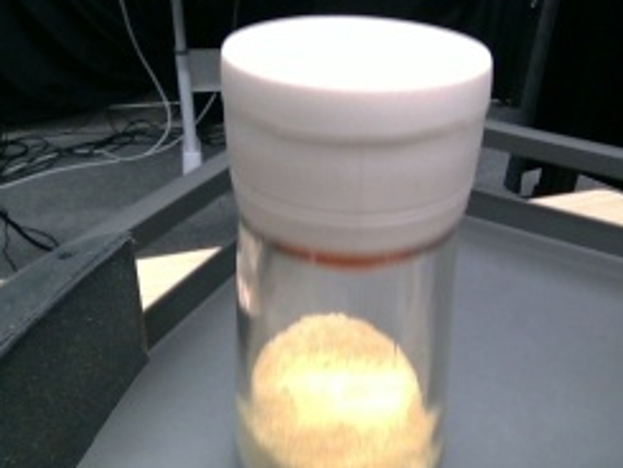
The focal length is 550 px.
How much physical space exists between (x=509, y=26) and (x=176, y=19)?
1386 millimetres

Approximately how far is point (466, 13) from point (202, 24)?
0.955m

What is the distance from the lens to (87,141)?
2.112 metres

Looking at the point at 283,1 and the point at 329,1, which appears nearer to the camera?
the point at 329,1

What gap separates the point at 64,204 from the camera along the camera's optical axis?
1.776m

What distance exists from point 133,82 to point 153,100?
0.109 m

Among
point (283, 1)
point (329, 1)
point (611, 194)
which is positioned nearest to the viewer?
point (611, 194)

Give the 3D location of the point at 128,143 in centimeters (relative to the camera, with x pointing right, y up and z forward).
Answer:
(-68.8, 34.3, 215.0)

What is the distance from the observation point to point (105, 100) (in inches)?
85.06

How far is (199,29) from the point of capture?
1976 mm

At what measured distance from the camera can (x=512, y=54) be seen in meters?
2.392

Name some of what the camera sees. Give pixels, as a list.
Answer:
- jar (352, 176)

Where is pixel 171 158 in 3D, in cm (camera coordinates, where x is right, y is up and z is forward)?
(-50.9, 27.7, 207.9)

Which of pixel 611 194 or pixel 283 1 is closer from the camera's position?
pixel 611 194

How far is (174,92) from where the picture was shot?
85.80 inches

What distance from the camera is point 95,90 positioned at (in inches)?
84.13

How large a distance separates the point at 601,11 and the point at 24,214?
5.377 ft

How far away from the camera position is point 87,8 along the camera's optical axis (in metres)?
1.929
